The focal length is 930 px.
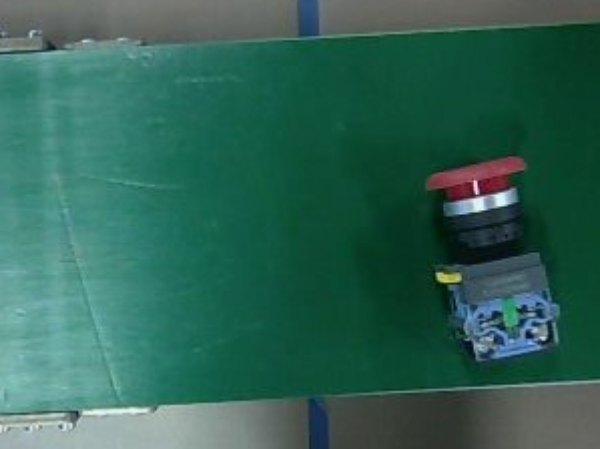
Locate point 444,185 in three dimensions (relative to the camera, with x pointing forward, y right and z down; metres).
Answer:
(0.388, 0.059, -0.016)

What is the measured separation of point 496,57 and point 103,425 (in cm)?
25.4

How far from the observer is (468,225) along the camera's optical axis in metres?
0.390

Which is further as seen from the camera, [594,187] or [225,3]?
[225,3]

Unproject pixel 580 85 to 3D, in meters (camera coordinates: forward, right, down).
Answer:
(0.396, 0.115, -0.056)

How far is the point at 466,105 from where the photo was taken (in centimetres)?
39.3

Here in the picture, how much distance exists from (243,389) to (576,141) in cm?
17.2

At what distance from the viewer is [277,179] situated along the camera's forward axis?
389 mm

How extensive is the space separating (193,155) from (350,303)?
3.54 inches

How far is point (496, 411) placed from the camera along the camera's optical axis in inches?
18.45

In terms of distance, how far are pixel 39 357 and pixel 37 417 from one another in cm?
2.6

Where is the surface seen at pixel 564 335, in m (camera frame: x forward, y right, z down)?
(0.396, 0.111, 0.047)

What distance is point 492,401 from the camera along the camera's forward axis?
468mm

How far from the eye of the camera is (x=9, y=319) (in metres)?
0.383

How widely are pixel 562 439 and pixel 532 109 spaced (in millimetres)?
178

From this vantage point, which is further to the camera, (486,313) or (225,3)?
(225,3)

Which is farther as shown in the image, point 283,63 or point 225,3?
point 225,3

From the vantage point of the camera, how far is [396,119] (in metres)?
0.392

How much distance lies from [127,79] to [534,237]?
0.181 m

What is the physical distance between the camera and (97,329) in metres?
0.385

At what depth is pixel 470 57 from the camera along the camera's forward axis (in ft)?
1.289
